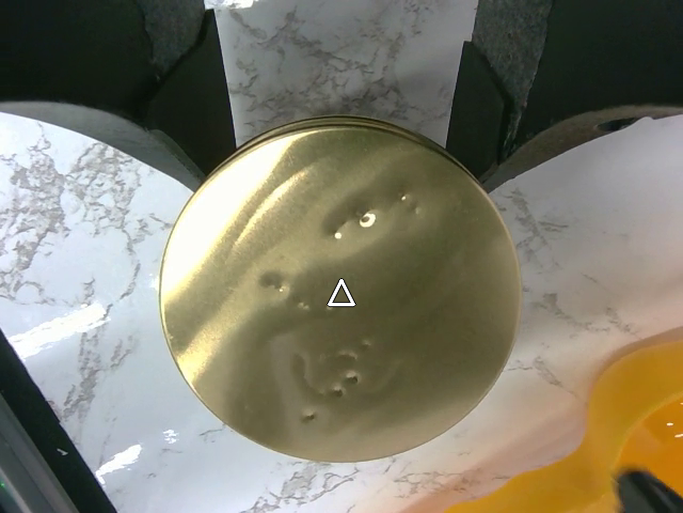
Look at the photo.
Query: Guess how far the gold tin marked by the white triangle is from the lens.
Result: roughly 9.2 cm
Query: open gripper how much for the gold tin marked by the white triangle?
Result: roughly 8.0 cm
